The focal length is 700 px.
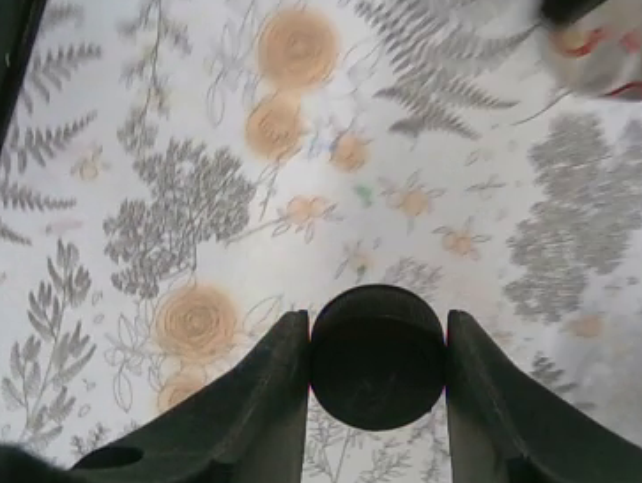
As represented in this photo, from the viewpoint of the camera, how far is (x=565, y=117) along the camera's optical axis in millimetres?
373

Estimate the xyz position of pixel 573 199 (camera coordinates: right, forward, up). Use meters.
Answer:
(0.143, 0.381, 0.024)

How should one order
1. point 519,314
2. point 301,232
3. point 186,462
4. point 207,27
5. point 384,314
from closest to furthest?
point 186,462 → point 384,314 → point 207,27 → point 301,232 → point 519,314

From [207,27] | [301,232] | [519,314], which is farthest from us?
[519,314]

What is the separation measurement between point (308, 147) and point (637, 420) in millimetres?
260

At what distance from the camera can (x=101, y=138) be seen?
0.34m

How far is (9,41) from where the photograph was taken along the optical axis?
1.084 feet

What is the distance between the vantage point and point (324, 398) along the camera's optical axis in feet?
0.48

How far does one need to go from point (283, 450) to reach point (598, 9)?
0.917 ft

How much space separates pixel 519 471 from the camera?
0.07 meters

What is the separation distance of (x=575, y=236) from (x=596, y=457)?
0.33m

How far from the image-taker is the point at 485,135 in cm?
36.7

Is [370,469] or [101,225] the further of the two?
[370,469]

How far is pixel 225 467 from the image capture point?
72 millimetres

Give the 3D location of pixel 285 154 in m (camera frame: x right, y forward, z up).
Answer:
(-0.017, 0.353, 0.044)

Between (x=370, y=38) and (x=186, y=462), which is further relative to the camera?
(x=370, y=38)

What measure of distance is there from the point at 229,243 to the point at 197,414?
0.27 metres

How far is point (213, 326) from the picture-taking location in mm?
361

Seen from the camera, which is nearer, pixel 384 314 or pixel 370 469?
pixel 384 314

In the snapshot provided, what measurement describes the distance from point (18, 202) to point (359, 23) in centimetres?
18.5

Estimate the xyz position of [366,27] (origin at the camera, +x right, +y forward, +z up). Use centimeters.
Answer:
(2.4, 35.0, 10.8)

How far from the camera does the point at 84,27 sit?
13.03 inches

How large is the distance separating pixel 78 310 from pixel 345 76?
0.17 metres
